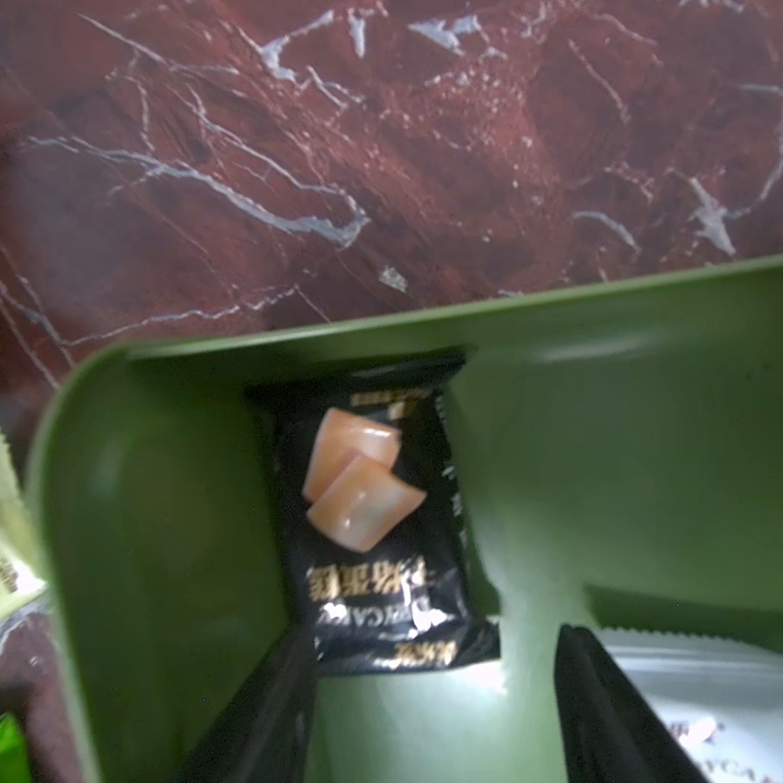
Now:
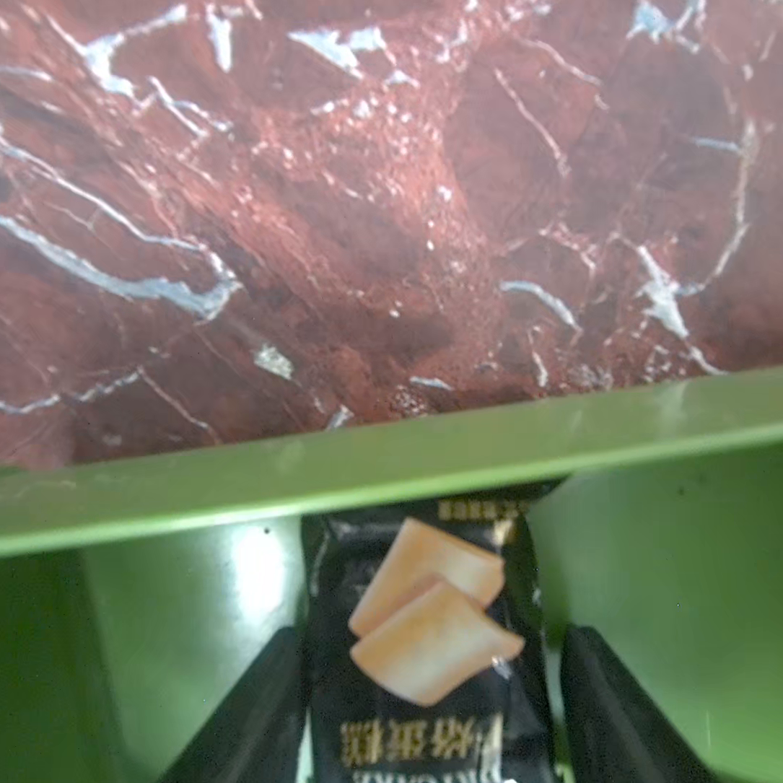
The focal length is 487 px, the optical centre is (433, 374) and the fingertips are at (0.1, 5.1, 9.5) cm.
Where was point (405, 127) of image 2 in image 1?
[496, 91]
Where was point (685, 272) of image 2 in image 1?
[733, 198]
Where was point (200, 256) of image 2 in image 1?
[340, 199]
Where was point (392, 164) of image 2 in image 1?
[485, 121]
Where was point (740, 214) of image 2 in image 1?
[782, 147]
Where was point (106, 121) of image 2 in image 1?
[276, 101]
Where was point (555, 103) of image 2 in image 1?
[618, 63]
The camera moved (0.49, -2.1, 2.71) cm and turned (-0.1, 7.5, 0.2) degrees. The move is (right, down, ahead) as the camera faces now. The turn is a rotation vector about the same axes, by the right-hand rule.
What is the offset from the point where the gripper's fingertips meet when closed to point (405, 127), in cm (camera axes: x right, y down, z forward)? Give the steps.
Same point in image 1: (496, 91)
Lens distortion: small, but non-square pixels can throw off triangulation
Estimated depth ≈ 9.5 cm
Right of the camera ≈ -0.5 cm
Down from the camera ≈ -4.5 cm
Offset = (right, down, depth) - fingertips = (-0.5, -4.5, 9.5) - (0.1, 5.1, 9.5) = (-0.6, -9.6, 0.0) cm
Between the fingers? no
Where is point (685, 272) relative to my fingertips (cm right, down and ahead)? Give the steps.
Same point in image 1: (733, 198)
Lens distortion: small, but non-square pixels can throw off triangulation
Estimated depth ≈ 10.1 cm
Right of the camera = (x - centre x) * depth / focal length = (685 - 433) * 10.1 / 487 = 5.2 cm
Down from the camera = (y - centre y) * depth / focal length = (272 - 374) * 10.1 / 487 = -2.1 cm
Offset = (right, down, depth) - fingertips = (5.2, -2.1, 10.1) - (0.1, 5.1, 9.5) = (5.1, -7.2, 0.6) cm
Between the fingers? no
